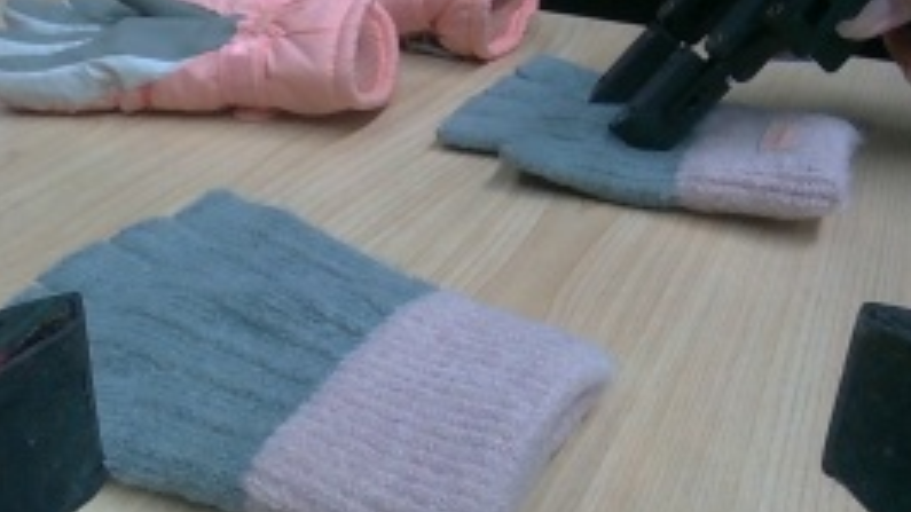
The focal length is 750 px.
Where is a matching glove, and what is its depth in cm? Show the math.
Location: (758, 163)
Opposite edges: (465, 103), (848, 186)
Apparent size = √((848 − 465)² + (186 − 103)²) = 392 px
Actual size ≈ 15.2 cm
Depth = focal length × actual size ÷ apparent size = 750 × 15.2 ÷ 392 = 29.1 cm
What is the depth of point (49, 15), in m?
0.386
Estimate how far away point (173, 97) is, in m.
0.333
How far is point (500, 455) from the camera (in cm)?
14.9
